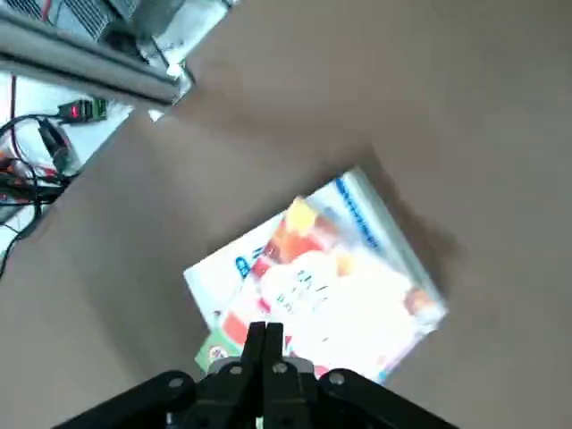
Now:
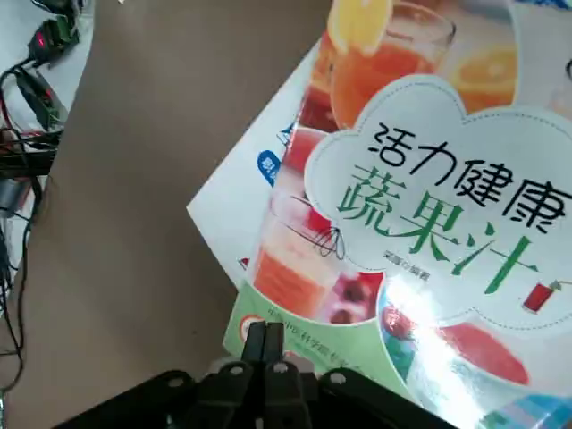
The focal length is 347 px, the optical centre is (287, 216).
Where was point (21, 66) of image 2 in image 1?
[47, 118]
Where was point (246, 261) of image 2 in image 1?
[218, 313]
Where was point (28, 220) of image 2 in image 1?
[17, 232]
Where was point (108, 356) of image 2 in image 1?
[79, 354]
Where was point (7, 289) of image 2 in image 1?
out of view
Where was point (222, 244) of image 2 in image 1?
[204, 299]
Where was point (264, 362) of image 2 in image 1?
on the gripper
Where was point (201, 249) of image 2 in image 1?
[180, 292]
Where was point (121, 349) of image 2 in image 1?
[93, 350]
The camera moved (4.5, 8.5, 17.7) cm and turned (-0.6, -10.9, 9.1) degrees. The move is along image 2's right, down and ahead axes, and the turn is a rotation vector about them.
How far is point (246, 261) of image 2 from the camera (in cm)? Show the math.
In image 1: (218, 313)
Lens distortion: small
Corrected for the turn = (218, 313) rotated by (0.6, 10.9, -9.1) degrees = (300, 312)
Shift in x = 300 - 246 = 54 px
Pixels from centre = 300 - 287 = 13 px
Depth = (focal length · move right - pixels from centre · move ahead) / shift = (347 · 4.5 - 13 · 17.7) / 54 = (1561.5 - 230.1) / 54 = 1331.4 / 54 = 24.7 cm
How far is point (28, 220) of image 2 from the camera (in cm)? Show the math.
In image 1: (17, 232)
Lens distortion: small
Corrected for the turn = (17, 232) rotated by (0.6, 10.9, -9.1) degrees = (115, 260)
Shift in x = 115 - 28 = 87 px
Pixels from centre = 115 - 287 = -172 px
Depth = (focal length · move right - pixels from centre · move ahead) / shift = (347 · 4.5 - (-172) · 17.7) / 87 = (1561.5 - (-3044.4)) / 87 = 4605.9 / 87 = 52.9 cm
